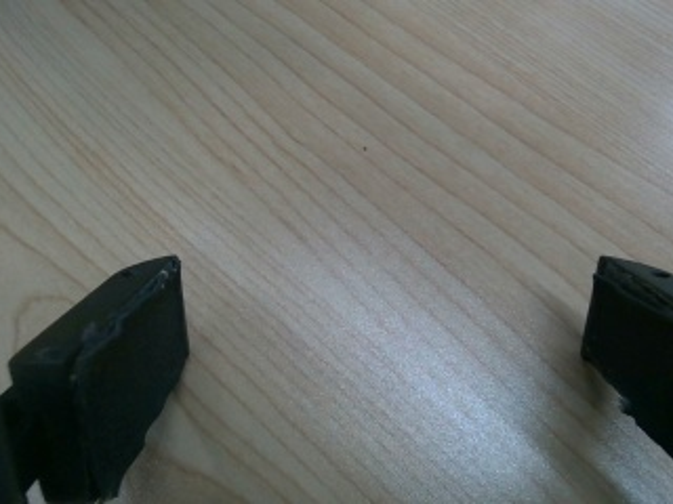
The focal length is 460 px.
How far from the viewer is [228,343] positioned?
10.2 cm

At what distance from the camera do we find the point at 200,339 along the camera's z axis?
103 mm

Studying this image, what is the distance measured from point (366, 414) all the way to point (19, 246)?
0.09m

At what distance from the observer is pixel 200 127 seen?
5.19 inches

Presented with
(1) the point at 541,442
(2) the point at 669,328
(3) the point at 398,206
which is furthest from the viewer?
(3) the point at 398,206

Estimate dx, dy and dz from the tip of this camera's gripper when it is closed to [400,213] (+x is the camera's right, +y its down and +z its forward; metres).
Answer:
(0.006, -0.016, 0.004)

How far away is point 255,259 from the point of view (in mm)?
111

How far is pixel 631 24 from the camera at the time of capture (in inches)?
5.86

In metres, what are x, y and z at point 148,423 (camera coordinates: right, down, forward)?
(-0.031, 0.028, 0.075)

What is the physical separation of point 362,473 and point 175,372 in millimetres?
42

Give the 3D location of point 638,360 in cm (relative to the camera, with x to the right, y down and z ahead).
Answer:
(4.8, 1.7, 7.1)

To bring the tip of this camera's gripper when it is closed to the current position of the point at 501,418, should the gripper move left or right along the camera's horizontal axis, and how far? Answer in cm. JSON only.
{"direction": "right", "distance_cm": 2.3}

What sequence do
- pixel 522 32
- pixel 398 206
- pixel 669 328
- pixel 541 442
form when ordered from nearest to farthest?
pixel 669 328
pixel 541 442
pixel 398 206
pixel 522 32

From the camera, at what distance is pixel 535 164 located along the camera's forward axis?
0.403 feet

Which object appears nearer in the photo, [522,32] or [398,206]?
[398,206]

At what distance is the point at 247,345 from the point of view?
102mm

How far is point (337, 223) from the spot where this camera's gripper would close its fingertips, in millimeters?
17

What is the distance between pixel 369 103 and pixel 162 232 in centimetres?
6.8

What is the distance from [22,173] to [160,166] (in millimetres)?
38

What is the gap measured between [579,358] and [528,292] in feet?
0.06

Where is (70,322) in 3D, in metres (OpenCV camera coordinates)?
(-0.038, 0.010, 0.066)

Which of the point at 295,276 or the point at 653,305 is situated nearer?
the point at 653,305

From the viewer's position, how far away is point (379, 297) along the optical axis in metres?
0.11

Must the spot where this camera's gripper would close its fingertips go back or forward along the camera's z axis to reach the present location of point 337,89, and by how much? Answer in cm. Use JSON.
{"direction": "forward", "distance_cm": 2.5}

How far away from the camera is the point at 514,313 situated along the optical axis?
10.3cm

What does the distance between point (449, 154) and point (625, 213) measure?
47mm
